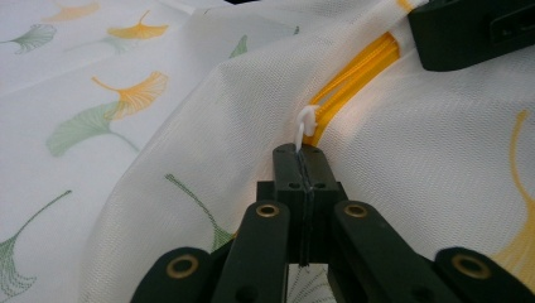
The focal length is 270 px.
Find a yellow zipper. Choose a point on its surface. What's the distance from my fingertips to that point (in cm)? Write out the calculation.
Where the fingertips would meet: pixel (291, 169), depth ~ 11.4 cm
Yellow zipper: pixel (352, 78), depth ~ 10.6 cm
Ahead = object depth - fingertip depth = 10.6 - 11.4 = -0.8 cm
Right of the fingertips ~ 2.3 cm
Down from the fingertips ~ -3.5 cm
Straight-line distance = sqrt(ahead**2 + right**2 + down**2) = sqrt((-0.8)**2 + 2.3**2 + (-3.5)**2) = 4.3 cm
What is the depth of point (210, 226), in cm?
10.1
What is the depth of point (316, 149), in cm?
10.6
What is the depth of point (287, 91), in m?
0.10
